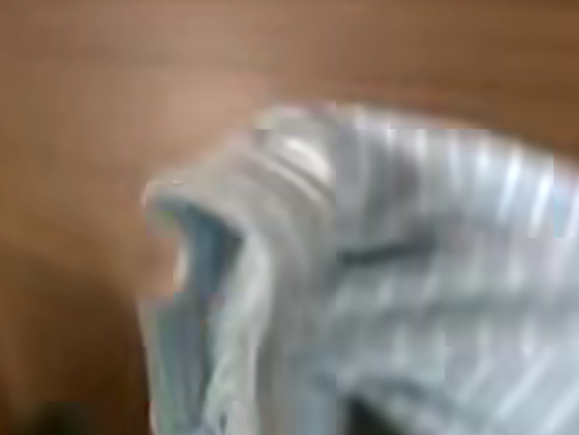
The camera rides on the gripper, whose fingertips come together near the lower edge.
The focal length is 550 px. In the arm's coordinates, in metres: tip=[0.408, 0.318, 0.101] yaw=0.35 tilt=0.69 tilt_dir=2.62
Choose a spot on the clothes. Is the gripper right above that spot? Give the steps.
Clothes: pixel (466, 286)
Where the gripper would land: (368, 340)
Gap right in the picture ≈ 0.032 m
Gap up in the picture ≈ 0.019 m
Picture right, in the arm's axes = (cos(yaw), sin(yaw)) = (cos(0.35), sin(0.35)) = (0.939, 0.343)
Picture up, in the arm's axes = (-sin(yaw), cos(yaw)) = (-0.343, 0.939)
Move = gap right · picture right + gap up · picture up = 0.032 · (0.939, 0.343) + 0.019 · (-0.343, 0.939) = (0.024, 0.029) m
New position = tip + move = (0.408, 0.318) + (0.024, 0.029) = (0.432, 0.347) m
Distance to move = √(0.024² + 0.029²) = 0.038 m
Lined up (within 0.02 m)? 0.038 ≥ 0.02, so no
